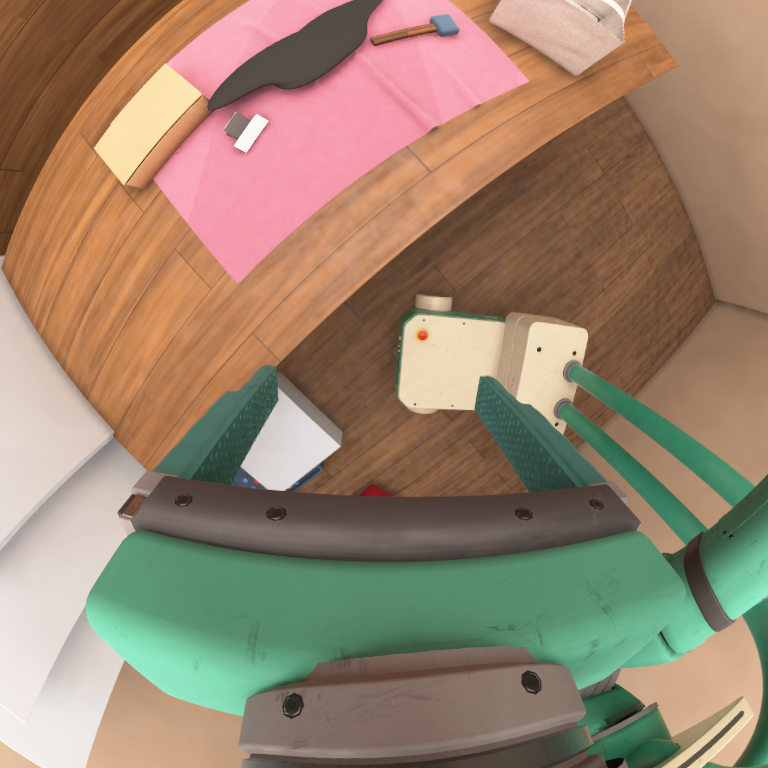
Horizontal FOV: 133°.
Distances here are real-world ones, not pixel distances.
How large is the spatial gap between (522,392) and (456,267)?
58.2 cm

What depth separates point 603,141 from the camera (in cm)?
104.2

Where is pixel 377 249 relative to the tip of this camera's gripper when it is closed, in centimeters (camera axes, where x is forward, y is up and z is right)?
(34.2, 23.9, -0.8)

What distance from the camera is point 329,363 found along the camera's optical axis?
138.8 centimetres

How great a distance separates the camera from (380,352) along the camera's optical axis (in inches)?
54.38

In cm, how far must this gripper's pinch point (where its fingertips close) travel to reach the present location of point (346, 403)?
126.1

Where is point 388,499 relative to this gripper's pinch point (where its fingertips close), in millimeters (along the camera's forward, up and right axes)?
(-132, -25, 4)

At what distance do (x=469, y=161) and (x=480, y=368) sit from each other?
805mm

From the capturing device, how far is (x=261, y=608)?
0.144ft

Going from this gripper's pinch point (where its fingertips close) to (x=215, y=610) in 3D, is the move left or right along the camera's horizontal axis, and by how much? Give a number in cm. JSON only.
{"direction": "left", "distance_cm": 2.5}

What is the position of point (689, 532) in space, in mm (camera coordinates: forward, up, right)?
(427, -308, 633)

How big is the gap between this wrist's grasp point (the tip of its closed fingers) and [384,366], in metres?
1.198

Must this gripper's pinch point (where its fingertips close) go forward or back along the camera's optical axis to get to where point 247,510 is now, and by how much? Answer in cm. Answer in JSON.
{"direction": "back", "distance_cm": 14.1}

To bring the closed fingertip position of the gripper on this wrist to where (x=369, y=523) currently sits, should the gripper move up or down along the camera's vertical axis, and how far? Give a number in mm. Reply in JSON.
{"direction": "down", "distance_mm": 28}

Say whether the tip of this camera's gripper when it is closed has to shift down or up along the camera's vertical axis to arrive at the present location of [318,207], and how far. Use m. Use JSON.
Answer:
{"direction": "up", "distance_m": 0.312}

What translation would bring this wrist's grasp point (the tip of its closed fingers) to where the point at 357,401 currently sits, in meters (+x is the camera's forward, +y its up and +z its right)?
(1.247, -0.074, -0.114)

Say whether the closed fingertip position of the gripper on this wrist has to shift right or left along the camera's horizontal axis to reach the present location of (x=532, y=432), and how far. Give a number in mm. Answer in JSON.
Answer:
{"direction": "right", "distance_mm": 70}

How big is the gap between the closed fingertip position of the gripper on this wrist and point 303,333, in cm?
42.6

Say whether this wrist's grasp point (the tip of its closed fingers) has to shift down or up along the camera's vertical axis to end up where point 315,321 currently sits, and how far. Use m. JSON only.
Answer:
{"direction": "up", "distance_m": 0.117}

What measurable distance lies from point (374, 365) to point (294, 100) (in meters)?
1.069
